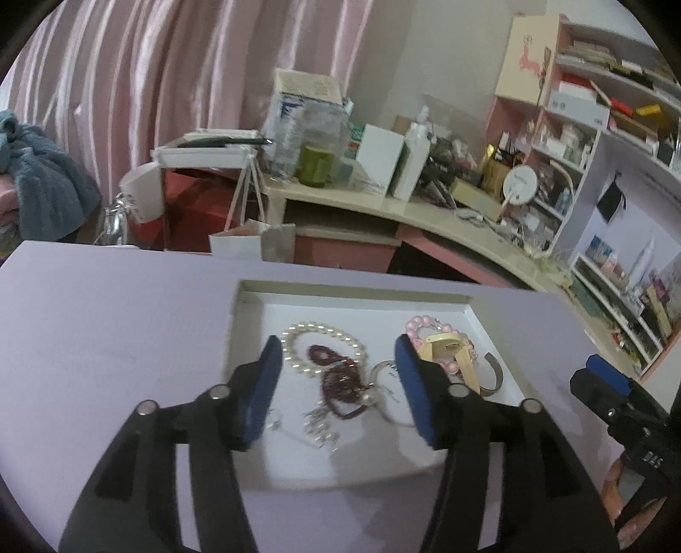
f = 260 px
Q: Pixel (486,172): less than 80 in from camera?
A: Yes.
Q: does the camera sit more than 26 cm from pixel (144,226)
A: Yes.
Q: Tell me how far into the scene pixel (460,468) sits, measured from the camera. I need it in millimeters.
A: Estimated at 45 mm.
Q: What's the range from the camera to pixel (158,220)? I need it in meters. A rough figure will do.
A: Depth: 0.48 m.
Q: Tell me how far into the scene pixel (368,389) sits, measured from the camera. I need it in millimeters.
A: Estimated at 211 mm.
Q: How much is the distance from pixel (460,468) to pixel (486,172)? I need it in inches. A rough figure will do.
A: About 48 in.
